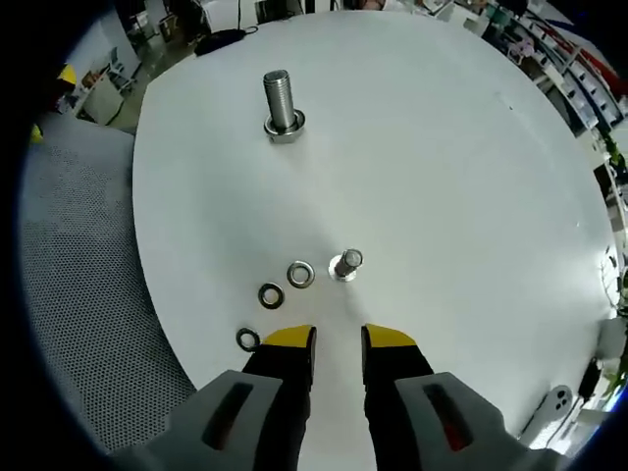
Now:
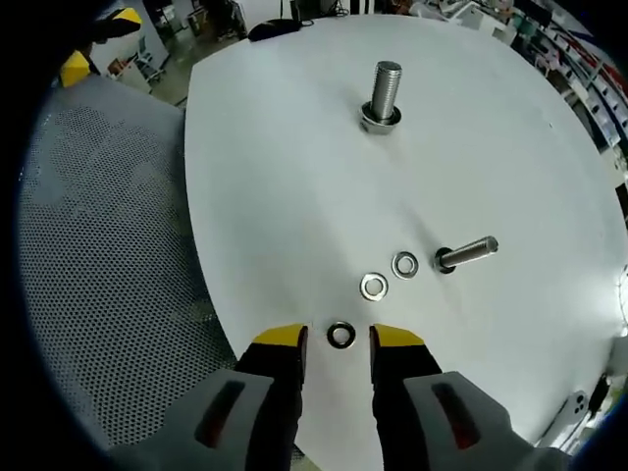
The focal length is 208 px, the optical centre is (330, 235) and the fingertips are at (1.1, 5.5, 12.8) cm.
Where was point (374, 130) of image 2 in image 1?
[279, 139]
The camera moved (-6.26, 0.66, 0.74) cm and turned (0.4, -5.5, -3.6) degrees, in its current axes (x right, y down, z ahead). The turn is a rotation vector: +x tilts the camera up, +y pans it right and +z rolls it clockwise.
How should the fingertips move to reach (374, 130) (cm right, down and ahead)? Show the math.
Same point in image 1: (279, 139)
Lens distortion: too large to triangulate
Depth by eye: about 16.5 cm
Right of the camera: about 3.9 cm
Down from the camera: about -9.3 cm
Offset = (right, down, depth) - fingertips = (3.9, -9.3, 16.5) - (1.1, 5.5, 12.8) = (2.8, -14.8, 3.7) cm
If I closed now, would that point be between the fingertips? no
